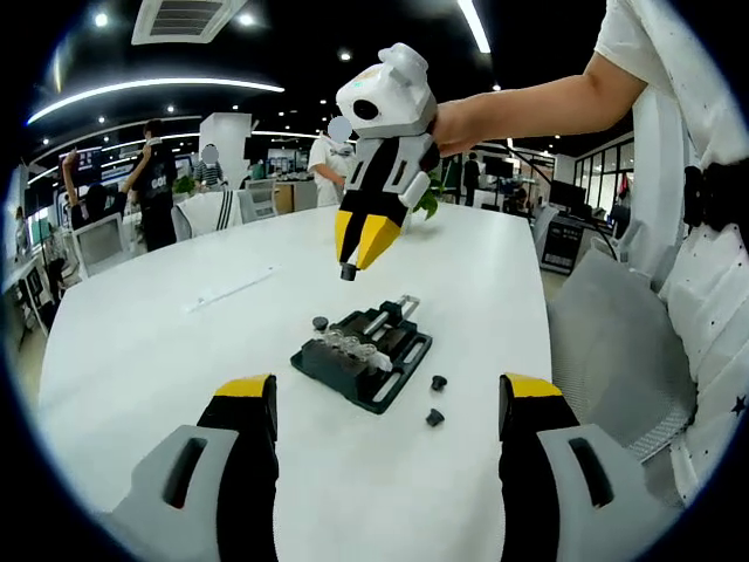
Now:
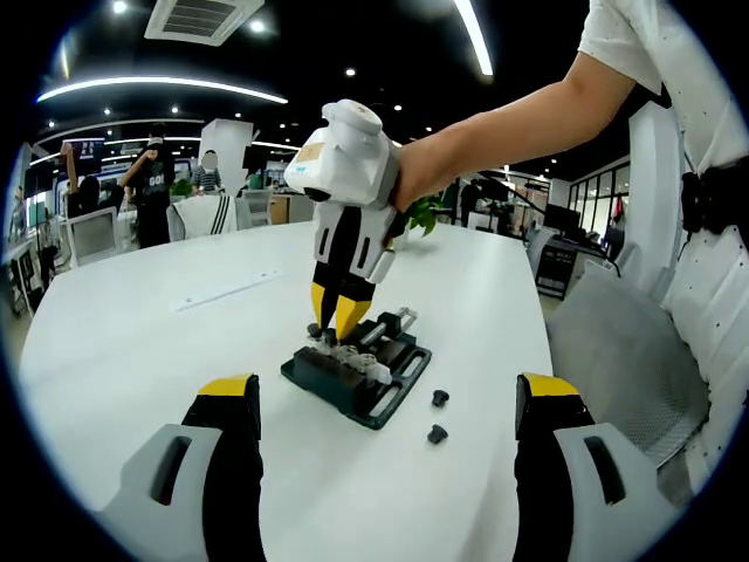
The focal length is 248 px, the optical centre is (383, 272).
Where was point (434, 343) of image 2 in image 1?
[436, 328]
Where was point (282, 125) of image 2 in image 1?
[281, 113]
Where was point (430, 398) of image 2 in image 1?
[429, 383]
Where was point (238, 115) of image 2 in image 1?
[235, 107]
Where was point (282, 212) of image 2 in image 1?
[287, 200]
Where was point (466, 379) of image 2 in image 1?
[466, 362]
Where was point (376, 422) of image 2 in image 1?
[378, 407]
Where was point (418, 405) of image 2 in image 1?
[418, 390]
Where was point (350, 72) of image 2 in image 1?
[345, 56]
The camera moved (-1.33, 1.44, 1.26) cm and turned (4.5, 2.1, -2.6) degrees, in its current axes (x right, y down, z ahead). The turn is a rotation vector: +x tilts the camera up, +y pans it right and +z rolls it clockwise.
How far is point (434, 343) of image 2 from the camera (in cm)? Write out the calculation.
Match in image 1: (436, 328)
Lens distortion: small
Without the rotation = (436, 328) rotated by (-4.5, -2.1, 2.6) degrees = (425, 351)
Shift in x = 425 - 434 = -9 px, too small to triangulate
Depth by eye ≈ 35.8 cm
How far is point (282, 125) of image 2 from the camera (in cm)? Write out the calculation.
Match in image 1: (281, 113)
Lens distortion: too large to triangulate
Depth by eye ≈ 527.4 cm
